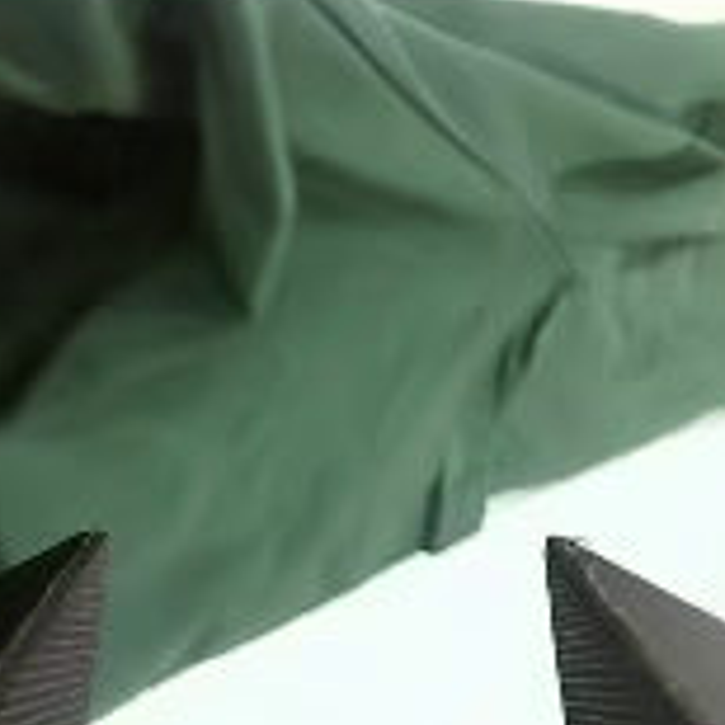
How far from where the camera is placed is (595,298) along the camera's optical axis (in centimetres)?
39.6

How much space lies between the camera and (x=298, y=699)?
335 mm

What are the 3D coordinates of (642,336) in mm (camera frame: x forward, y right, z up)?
(432, 106, 10)

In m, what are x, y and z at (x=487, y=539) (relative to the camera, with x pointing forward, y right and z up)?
(0.392, 0.043, -0.061)

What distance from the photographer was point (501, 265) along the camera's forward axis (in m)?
0.346

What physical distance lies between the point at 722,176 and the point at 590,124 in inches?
4.00

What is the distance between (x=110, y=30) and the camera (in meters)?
0.225

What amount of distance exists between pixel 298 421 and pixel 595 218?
0.142 m

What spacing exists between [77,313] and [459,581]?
0.636ft

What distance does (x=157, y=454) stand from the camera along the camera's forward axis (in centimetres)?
26.3

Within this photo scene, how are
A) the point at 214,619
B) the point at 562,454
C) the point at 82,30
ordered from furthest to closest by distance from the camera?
the point at 562,454
the point at 214,619
the point at 82,30

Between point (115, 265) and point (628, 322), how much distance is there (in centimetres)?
23.3

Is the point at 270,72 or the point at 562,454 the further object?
the point at 562,454

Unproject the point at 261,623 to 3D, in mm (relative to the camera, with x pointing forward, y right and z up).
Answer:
(311, -28, -73)

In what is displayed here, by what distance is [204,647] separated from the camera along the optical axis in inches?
11.67

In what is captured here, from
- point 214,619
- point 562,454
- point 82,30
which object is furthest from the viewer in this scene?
point 562,454

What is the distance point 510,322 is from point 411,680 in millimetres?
126

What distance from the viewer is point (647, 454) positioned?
0.469m

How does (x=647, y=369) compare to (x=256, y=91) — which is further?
(x=647, y=369)

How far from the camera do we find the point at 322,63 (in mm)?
270

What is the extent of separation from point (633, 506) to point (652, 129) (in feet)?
0.531

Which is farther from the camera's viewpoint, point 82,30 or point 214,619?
point 214,619

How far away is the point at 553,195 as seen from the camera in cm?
35.9
